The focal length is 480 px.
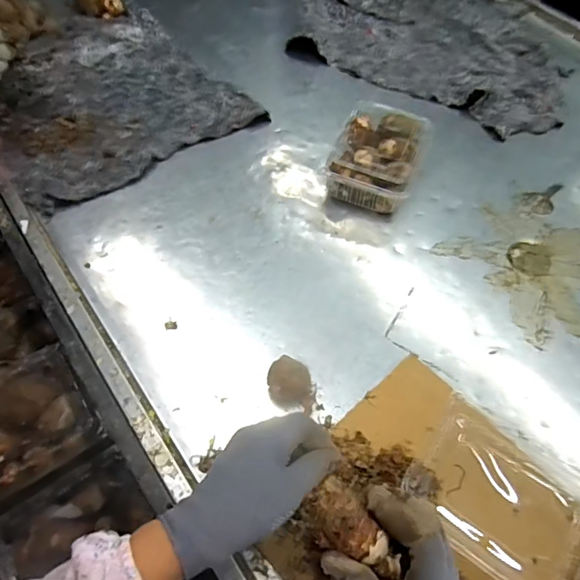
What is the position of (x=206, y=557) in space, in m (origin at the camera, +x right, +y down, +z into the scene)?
(-0.055, 0.178, 0.318)

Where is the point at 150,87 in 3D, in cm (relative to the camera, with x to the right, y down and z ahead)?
(-24.1, -34.9, 82.2)

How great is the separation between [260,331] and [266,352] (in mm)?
28

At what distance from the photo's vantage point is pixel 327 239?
671mm

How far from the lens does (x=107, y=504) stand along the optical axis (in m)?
0.543

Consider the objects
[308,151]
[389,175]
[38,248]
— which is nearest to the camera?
[38,248]

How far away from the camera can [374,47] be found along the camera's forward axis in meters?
0.911

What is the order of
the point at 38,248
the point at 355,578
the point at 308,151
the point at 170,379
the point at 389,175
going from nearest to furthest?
1. the point at 355,578
2. the point at 170,379
3. the point at 38,248
4. the point at 389,175
5. the point at 308,151

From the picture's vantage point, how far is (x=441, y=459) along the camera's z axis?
50.2 centimetres

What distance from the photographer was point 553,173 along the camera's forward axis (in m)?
0.758

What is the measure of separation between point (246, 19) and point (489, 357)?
0.761m

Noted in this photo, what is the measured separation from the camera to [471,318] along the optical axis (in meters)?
0.616

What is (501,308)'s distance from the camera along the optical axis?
62.1 cm

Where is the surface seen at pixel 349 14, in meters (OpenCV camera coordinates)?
(0.122, -0.562, 0.971)

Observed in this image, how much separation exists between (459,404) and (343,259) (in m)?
0.243

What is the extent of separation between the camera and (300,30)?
34.79 inches

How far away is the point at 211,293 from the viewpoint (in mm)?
606

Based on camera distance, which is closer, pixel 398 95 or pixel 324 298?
pixel 324 298

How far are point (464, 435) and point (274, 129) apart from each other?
53.9 cm

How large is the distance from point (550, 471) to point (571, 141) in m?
0.592

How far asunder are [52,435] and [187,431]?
0.141 metres

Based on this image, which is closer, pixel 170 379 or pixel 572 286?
pixel 170 379

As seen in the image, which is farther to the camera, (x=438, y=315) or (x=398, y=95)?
(x=398, y=95)
